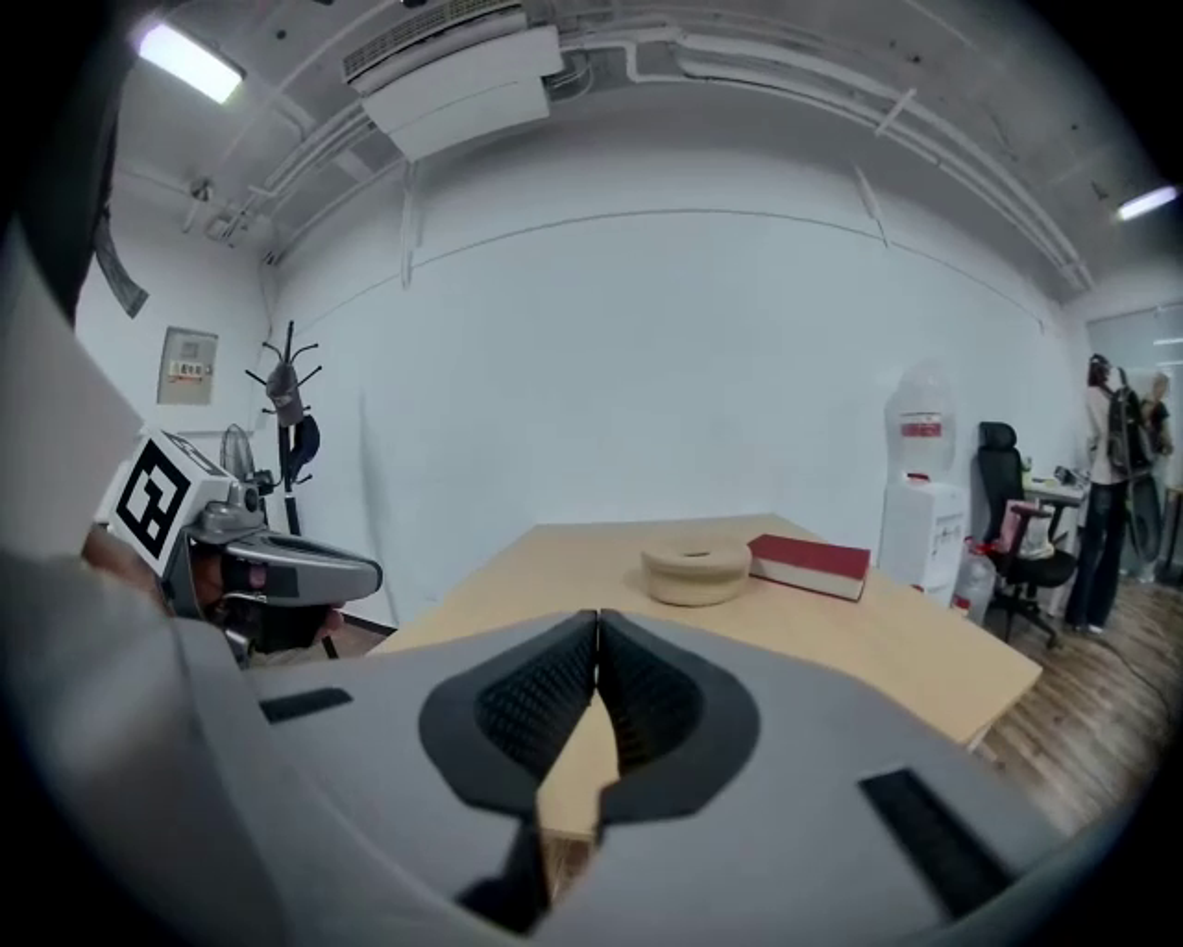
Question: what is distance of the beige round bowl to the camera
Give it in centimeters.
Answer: Depth: 47.6 cm.

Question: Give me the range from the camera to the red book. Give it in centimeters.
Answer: The red book sits about 43.2 cm away.

